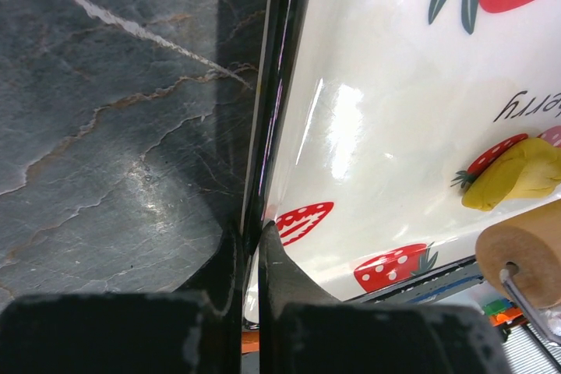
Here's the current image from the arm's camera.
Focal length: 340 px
what's the forward distance to the tray at (404, 195) from the fingertips along the gripper's pointing direction
Options: 18 mm | 31 mm | 53 mm | 93 mm
31 mm
From the tips of the fingers, how far forward along the approach axis is the dough at (520, 173)?
Options: 36 mm | 20 mm | 11 mm | 6 mm
36 mm
Please check if the fingers are aligned to the tray at (404, 195) within 50 mm.
Options: No | Yes
No
